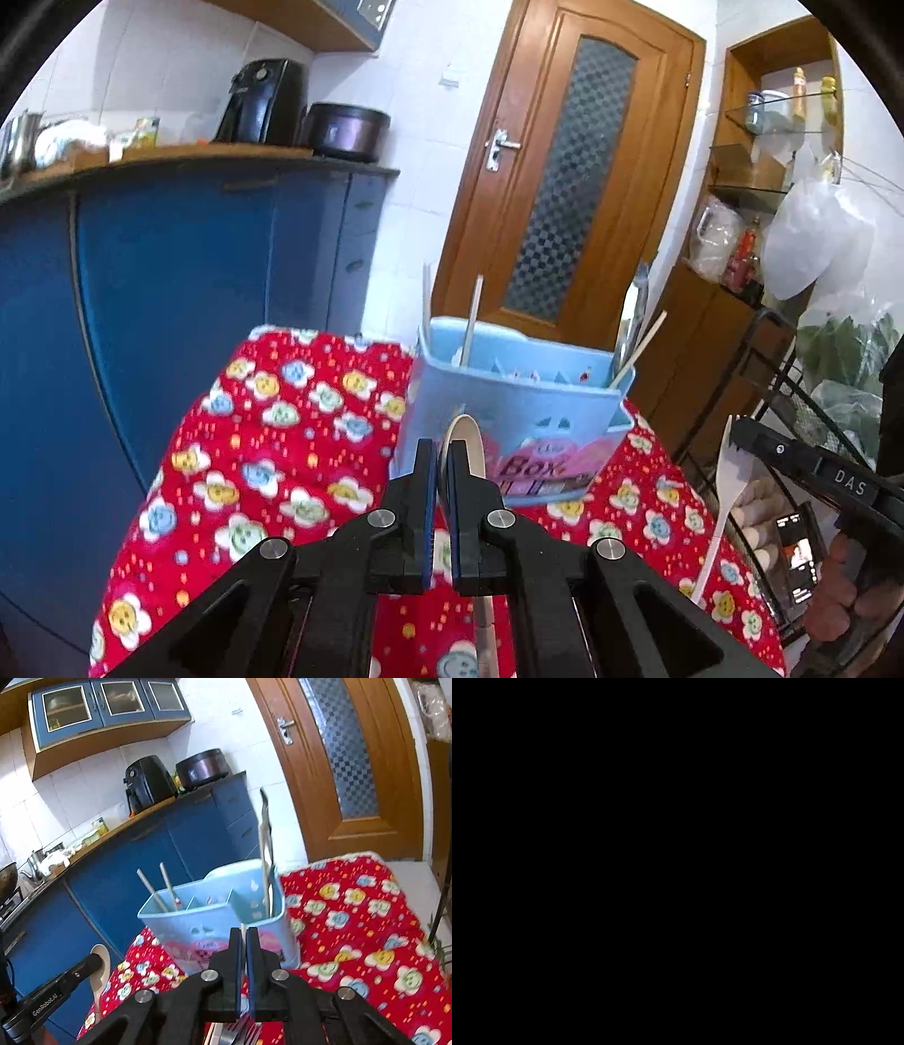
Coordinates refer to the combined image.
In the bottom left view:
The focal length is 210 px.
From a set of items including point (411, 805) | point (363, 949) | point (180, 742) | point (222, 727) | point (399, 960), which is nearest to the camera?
point (399, 960)

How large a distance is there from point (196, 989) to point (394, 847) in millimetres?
1495

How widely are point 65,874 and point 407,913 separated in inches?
32.85

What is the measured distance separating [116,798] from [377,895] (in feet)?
4.479

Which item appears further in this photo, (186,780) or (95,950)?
(186,780)

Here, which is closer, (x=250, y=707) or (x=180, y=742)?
(x=250, y=707)

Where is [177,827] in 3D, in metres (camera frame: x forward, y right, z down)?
(0.925, -0.216, -0.153)

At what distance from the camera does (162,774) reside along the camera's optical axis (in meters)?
1.064

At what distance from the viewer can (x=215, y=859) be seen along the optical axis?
1.119 m

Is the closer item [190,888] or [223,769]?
[190,888]

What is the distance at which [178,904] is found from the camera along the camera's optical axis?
1.015 feet

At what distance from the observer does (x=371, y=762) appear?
924 millimetres

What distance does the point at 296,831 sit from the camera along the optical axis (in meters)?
1.433

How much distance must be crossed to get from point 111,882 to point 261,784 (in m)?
1.129

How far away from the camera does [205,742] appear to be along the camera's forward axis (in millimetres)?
1398

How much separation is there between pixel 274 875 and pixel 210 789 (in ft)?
3.234

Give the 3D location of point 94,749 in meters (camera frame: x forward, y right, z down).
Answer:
(0.959, -0.788, -0.676)

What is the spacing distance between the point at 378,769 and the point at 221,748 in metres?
1.041

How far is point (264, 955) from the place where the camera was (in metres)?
0.092

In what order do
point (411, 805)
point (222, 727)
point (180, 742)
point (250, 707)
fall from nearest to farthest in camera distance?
1. point (411, 805)
2. point (250, 707)
3. point (222, 727)
4. point (180, 742)

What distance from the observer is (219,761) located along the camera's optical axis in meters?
1.214

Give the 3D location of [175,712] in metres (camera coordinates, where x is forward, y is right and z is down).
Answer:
(1.185, -0.363, -1.033)

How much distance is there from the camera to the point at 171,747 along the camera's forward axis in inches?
60.68
